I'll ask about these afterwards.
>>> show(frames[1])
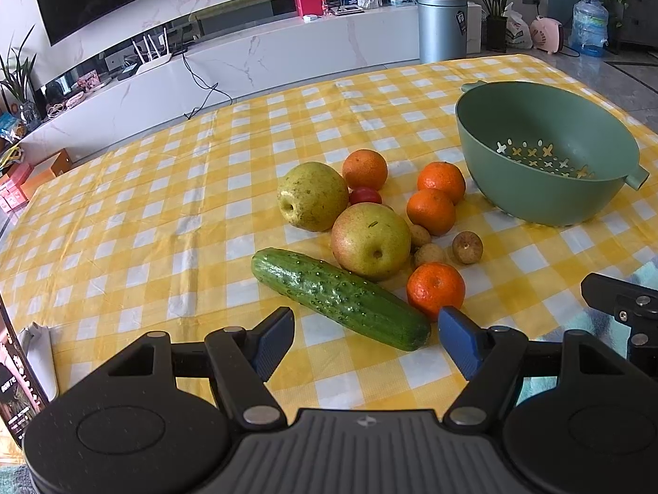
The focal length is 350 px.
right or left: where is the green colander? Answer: Right
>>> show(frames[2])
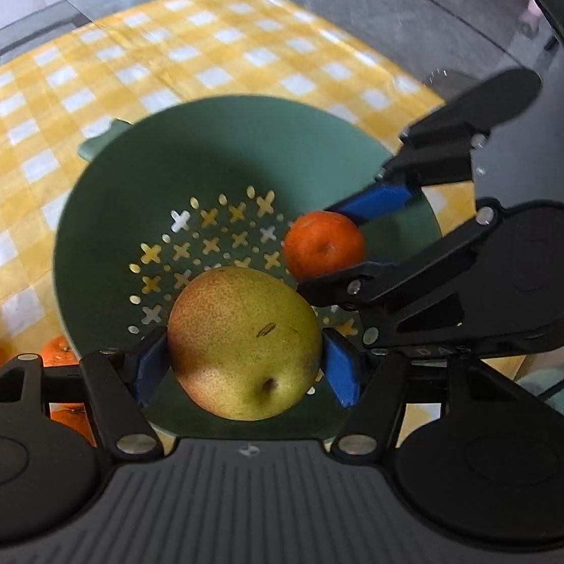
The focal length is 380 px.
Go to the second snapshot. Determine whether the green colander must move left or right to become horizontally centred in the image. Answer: Right
